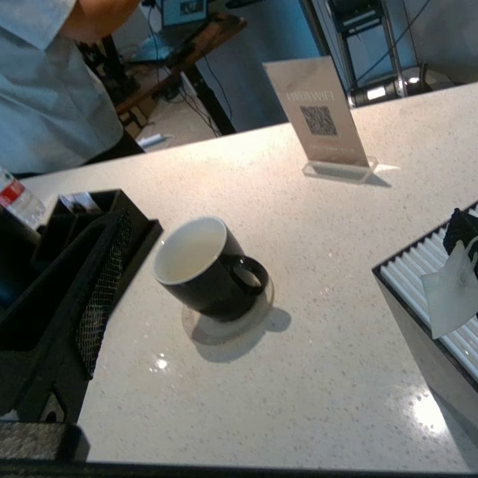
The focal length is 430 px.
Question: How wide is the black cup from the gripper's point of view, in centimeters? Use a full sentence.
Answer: Edge to edge, the black cup spans 8.3cm.

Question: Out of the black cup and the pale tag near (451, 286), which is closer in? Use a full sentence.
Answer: Of the black cup and the pale tag near (451, 286), the lower depth value goes to the pale tag.

